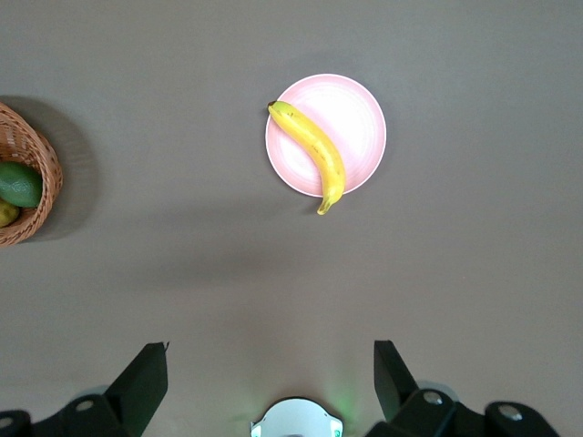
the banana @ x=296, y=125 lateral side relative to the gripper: right
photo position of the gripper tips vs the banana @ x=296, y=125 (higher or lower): lower
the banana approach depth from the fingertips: 405 mm
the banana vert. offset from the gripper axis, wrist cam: up by 161 mm
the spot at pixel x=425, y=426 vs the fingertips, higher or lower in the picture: lower
